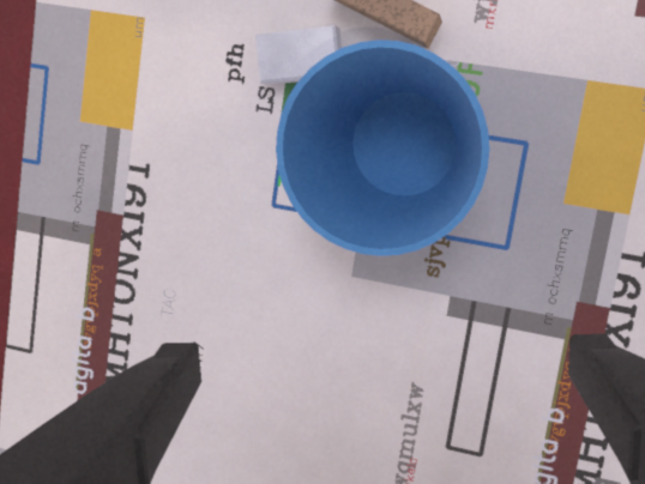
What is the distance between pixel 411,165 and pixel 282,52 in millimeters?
93 mm
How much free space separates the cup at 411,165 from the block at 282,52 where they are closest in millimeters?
17 mm
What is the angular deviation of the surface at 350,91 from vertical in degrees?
8 degrees
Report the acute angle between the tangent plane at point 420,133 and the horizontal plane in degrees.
0 degrees
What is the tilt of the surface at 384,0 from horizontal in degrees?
0 degrees
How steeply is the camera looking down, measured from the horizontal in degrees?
73 degrees
